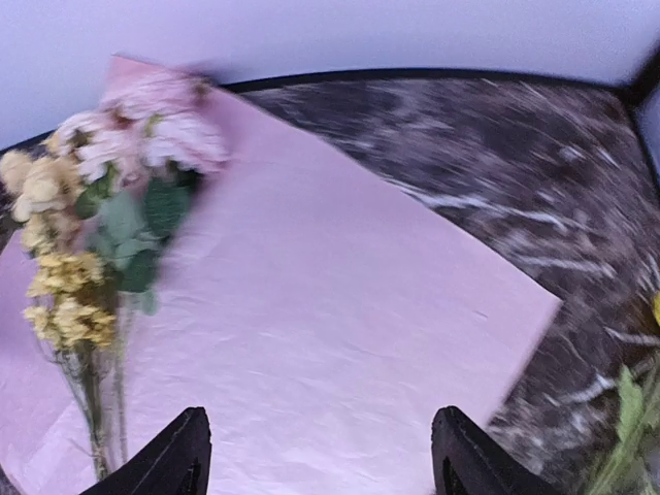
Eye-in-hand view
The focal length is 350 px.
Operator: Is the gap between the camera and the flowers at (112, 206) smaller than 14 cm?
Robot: No.
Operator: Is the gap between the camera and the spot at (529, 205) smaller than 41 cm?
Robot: Yes.
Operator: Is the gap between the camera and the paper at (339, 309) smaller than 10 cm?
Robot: No.
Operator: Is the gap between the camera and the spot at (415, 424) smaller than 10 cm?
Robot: No.
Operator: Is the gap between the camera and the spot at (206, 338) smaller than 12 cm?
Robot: No.
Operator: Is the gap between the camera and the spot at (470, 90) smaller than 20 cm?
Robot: No.
